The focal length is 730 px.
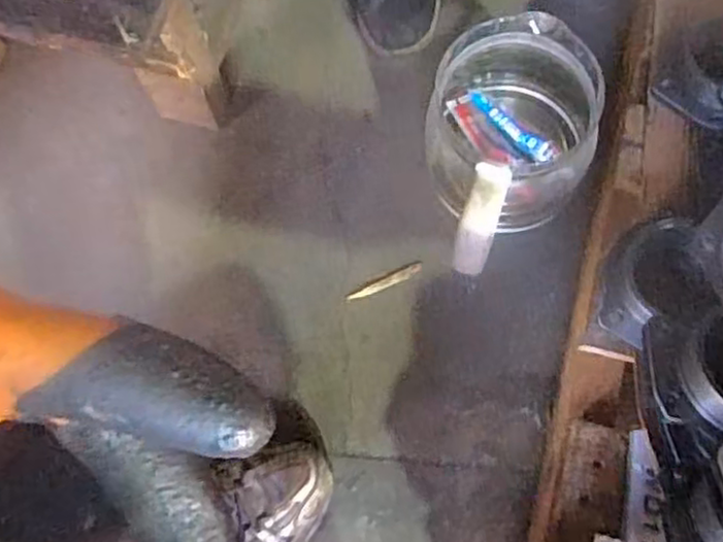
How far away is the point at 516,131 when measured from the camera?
71.0 centimetres

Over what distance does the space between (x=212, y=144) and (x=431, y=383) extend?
357 mm

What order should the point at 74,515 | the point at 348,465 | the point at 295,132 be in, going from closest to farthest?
the point at 74,515 < the point at 348,465 < the point at 295,132

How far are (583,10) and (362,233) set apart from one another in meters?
0.371

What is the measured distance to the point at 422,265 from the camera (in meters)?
0.745

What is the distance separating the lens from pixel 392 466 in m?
0.700

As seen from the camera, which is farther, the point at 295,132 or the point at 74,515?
the point at 295,132

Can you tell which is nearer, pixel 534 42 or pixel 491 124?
pixel 534 42

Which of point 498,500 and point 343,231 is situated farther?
point 343,231

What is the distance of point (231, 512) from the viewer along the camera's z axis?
2.107 feet

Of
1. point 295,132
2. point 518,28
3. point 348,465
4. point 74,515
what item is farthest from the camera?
point 295,132

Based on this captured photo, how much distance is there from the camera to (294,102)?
0.819 m

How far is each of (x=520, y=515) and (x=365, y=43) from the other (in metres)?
0.528

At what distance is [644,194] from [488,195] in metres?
0.153

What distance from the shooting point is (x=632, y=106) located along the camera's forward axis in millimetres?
657

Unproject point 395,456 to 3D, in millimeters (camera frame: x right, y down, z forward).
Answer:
(35, 178, 702)

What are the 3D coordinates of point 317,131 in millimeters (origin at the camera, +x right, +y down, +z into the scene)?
(-46, -155, 805)

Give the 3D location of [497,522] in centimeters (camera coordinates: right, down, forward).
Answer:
(12.9, 23.5, 67.8)

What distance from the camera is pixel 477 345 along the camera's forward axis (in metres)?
0.723

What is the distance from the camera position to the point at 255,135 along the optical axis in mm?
813

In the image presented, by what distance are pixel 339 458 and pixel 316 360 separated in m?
0.098

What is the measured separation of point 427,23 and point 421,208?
0.721 feet

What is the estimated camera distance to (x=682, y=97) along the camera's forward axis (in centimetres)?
60.5
